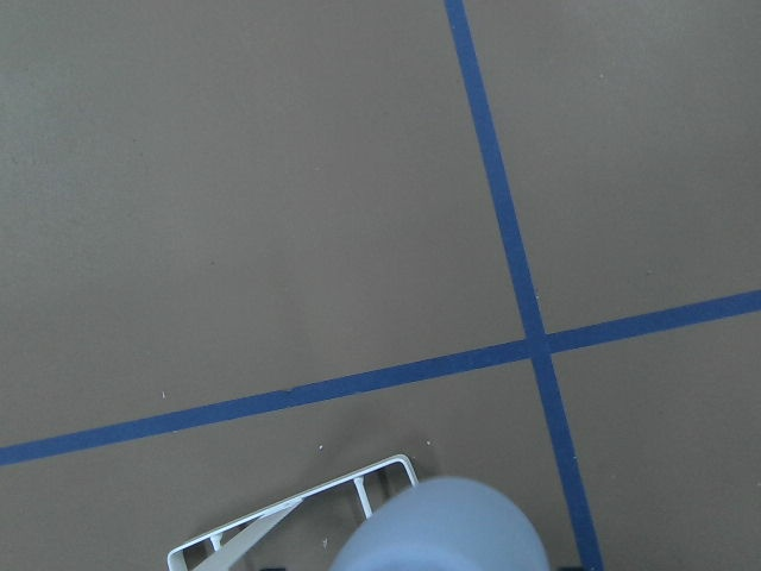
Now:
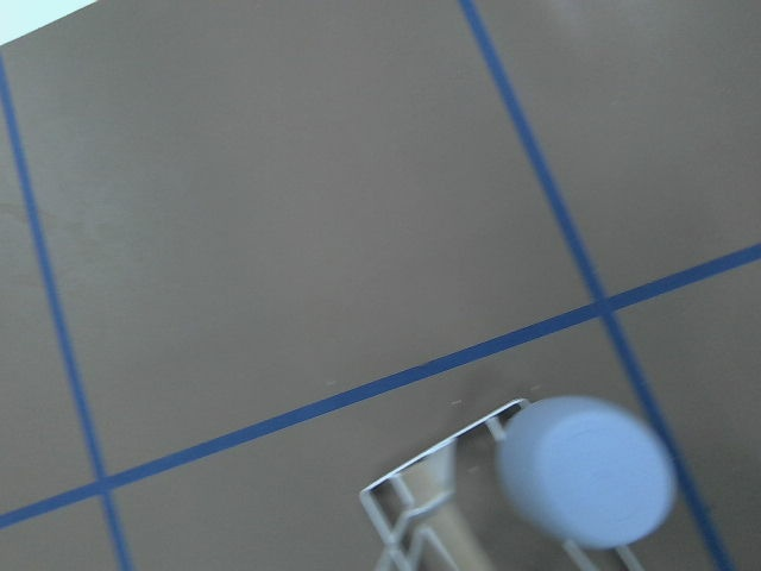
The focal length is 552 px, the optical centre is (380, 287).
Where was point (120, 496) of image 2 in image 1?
out of view
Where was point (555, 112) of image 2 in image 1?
[517, 76]
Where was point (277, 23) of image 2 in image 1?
out of view
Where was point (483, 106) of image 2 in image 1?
[424, 56]
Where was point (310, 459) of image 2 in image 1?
[121, 495]
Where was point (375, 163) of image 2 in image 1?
[272, 111]
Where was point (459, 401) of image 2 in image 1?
[329, 446]
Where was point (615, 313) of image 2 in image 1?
[553, 356]
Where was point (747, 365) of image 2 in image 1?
[721, 455]
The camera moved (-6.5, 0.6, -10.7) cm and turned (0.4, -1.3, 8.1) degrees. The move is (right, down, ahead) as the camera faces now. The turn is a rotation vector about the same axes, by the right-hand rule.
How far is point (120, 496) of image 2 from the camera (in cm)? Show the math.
Match in image 1: out of view, so can't triangulate
Estimated depth ≈ 43.0 cm
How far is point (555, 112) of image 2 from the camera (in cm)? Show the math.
Match in image 1: (517, 76)
Lens distortion: small
With the camera's turn undone = (517, 76) rotated by (-0.4, 1.3, -8.1) degrees = (499, 61)
Shift in x = 499 − 555 = -56 px
Pixels from centre = 499 − 380 = 119 px
Depth = (focal length × move right − pixels from centre × move ahead) ÷ shift = (552 × (-6.5) − 119 × (-10.7)) ÷ (-56) = (-3588 − (-1273.3)) ÷ (-56) = -2314.7 ÷ (-56) = 41.3 cm
